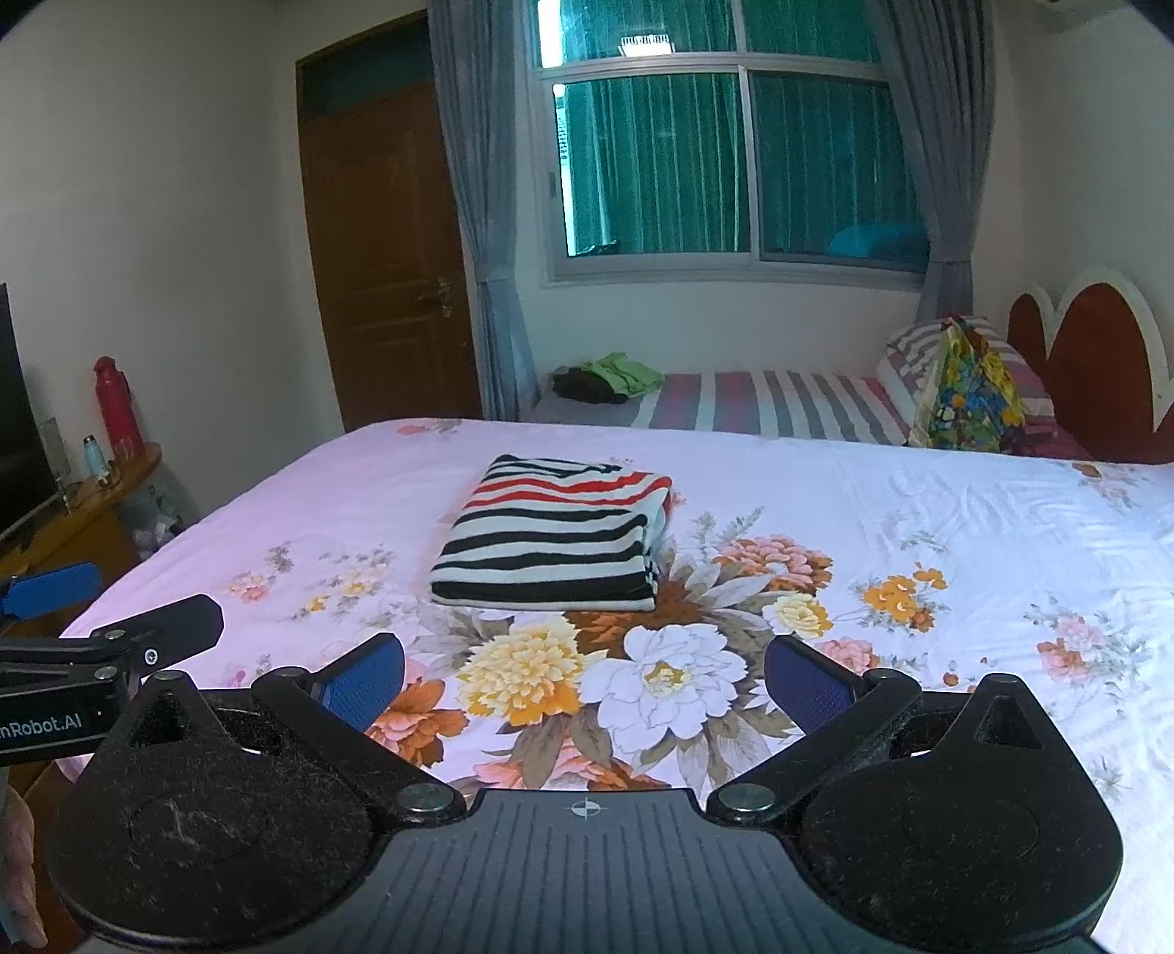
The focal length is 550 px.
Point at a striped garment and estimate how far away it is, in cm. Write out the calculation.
Position in the image: (548, 534)
Edge pixels: (452, 527), (656, 544)
Size in the image = sqrt((656 - 452)**2 + (544 - 527)**2) = 205 px
True size ~ 22.3 cm
Distance = focal length * true size / size in the image = 550 * 22.3 / 205 = 59.8 cm
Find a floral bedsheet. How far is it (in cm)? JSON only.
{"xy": [947, 568], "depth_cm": 50.0}
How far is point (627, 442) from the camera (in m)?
0.832
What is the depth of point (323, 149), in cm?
185.7
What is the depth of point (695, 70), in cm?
160.0
